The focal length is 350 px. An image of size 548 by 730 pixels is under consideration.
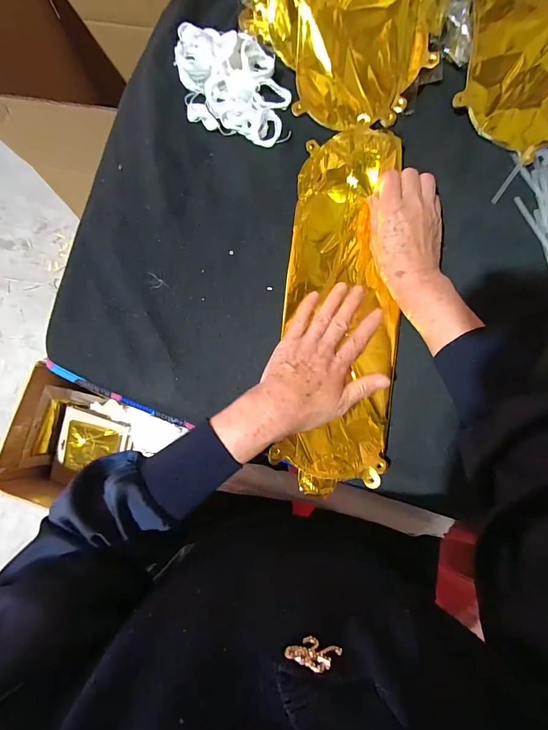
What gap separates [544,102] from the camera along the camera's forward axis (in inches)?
16.16

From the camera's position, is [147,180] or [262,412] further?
[147,180]

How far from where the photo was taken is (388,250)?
0.37 meters

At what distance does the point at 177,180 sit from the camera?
416 millimetres

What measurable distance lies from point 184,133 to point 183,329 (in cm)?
24.2

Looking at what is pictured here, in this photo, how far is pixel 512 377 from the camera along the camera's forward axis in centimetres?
30.5

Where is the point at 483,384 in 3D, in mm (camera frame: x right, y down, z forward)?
(188, 17, 313)

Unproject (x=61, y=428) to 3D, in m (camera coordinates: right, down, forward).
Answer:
(-0.529, 0.158, 0.868)

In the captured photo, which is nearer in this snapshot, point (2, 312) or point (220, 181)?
point (220, 181)

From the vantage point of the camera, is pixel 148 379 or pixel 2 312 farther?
pixel 2 312

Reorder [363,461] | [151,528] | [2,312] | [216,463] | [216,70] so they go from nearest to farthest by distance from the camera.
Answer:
[151,528], [216,463], [363,461], [216,70], [2,312]

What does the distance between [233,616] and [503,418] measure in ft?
1.32

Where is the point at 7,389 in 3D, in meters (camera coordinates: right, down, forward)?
(-0.842, 0.077, 1.103)

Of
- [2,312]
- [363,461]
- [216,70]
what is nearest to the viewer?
[363,461]

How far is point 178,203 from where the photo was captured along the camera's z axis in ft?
1.36

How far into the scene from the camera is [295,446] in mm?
372

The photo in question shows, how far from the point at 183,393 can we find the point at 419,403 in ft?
0.86

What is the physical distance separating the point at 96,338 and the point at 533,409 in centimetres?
42.8

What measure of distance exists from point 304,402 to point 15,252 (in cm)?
123.3

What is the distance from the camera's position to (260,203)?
0.42 metres

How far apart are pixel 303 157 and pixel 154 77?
0.20 m

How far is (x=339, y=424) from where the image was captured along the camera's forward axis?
1.236ft

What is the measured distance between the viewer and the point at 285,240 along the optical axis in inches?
16.20
